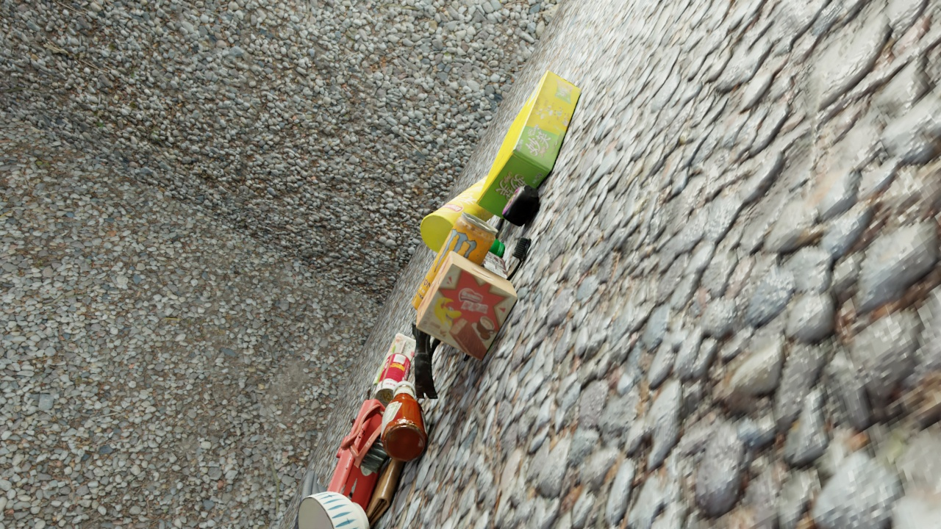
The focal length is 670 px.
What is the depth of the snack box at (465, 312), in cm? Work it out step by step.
Opposite edges: (485, 268), (446, 343)
Actual span parallel to the image plane ≈ 10.6 cm
Span in the image = √((485 − 446)² + (343 − 268)²) = 85 px
Depth = focal length × actual span ÷ span in the image = 670 × 10.6 ÷ 85 = 83.6 cm
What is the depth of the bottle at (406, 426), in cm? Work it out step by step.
Opposite edges: (399, 383), (416, 458)
Actual span parallel to the image plane ≈ 11.1 cm
Span in the image = √((416 − 399)² + (458 − 383)²) = 77 px
Depth = focal length × actual span ÷ span in the image = 670 × 11.1 ÷ 77 = 96.6 cm
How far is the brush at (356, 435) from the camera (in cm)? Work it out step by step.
Opposite edges: (384, 407), (352, 463)
Actual span parallel to the image plane ≈ 9.6 cm
Span in the image = √((384 − 352)² + (463 − 407)²) = 64 px
Depth = focal length × actual span ÷ span in the image = 670 × 9.6 ÷ 64 = 100.5 cm
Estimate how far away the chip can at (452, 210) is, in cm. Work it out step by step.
Opposite edges: (420, 233), (482, 191)
Actual span parallel to the image plane ≈ 13.1 cm
Span in the image = √((482 − 420)² + (233 − 191)²) = 75 px
Depth = focal length × actual span ÷ span in the image = 670 × 13.1 ÷ 75 = 117.0 cm
